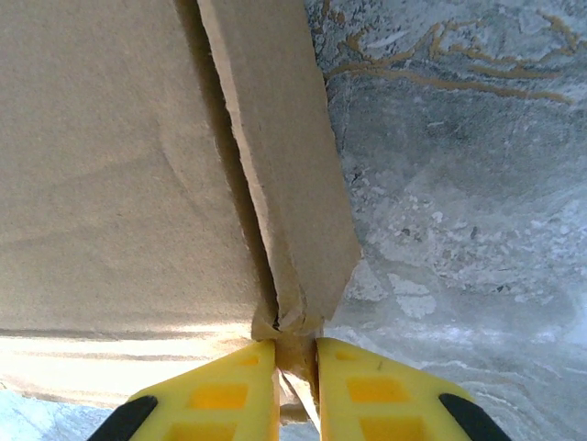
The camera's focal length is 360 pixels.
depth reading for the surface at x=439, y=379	6.8 cm.
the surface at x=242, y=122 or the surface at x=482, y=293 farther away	The surface at x=482, y=293.
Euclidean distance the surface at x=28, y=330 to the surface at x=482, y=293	16.6 cm.
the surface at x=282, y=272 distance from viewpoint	7.9 cm.
